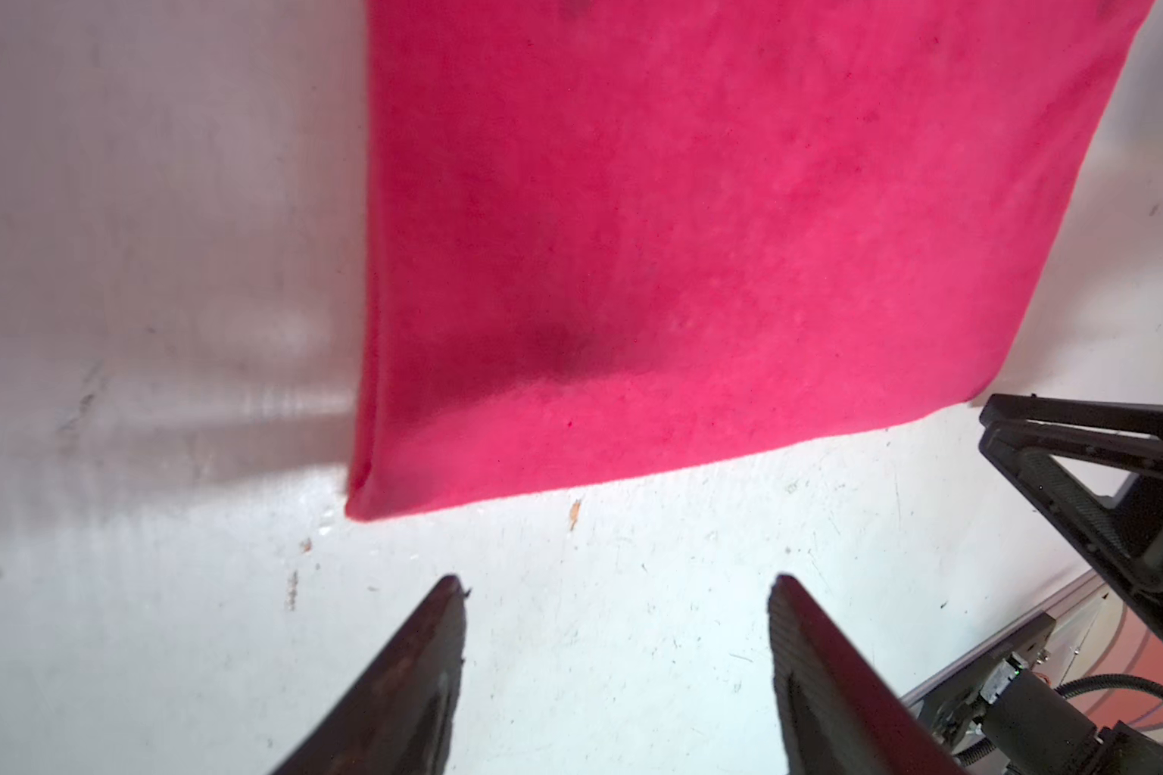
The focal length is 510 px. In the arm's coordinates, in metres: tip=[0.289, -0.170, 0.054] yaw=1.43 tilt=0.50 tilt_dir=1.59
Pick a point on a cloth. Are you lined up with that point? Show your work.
Cloth: at (736, 102)
Where the gripper would land: (524, 469)
Gap right in the picture: about 0.047 m
Gap up in the picture: about 0.081 m
Picture right, in the arm's axes = (cos(yaw), sin(yaw)) = (cos(1.43), sin(1.43)) = (0.140, 0.990)
Picture up, in the arm's axes = (-sin(yaw), cos(yaw)) = (-0.990, 0.140)
Move = gap right * picture right + gap up * picture up = 0.047 * (0.140, 0.990) + 0.081 * (-0.990, 0.140) = (-0.074, 0.058) m
Goal = tip + move = (0.289, -0.170) + (-0.074, 0.058) = (0.215, -0.112) m
Distance to move = sqrt((-0.074)^2 + 0.058^2) = 0.094 m
Lined up (within 0.02 m)? 0.094 >= 0.02, so no
